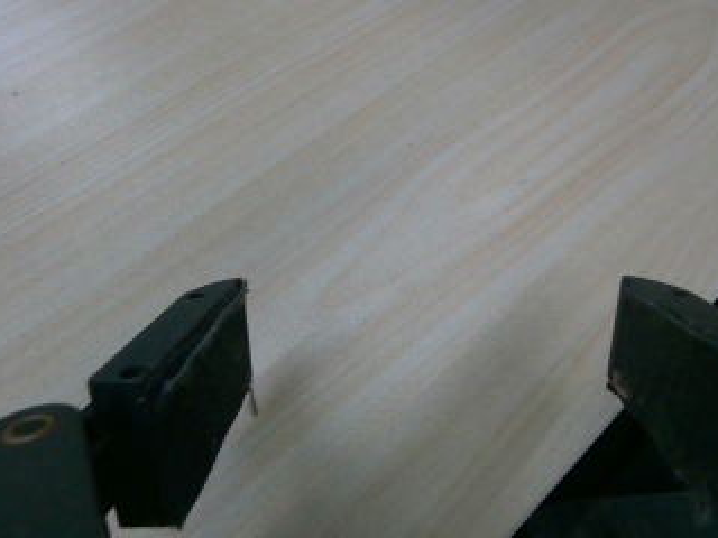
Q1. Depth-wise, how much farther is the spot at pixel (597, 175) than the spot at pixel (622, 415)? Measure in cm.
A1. 2.8 cm

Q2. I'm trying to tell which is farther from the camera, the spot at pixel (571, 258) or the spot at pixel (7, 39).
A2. the spot at pixel (7, 39)

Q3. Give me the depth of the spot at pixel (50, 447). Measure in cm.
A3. 5.9 cm

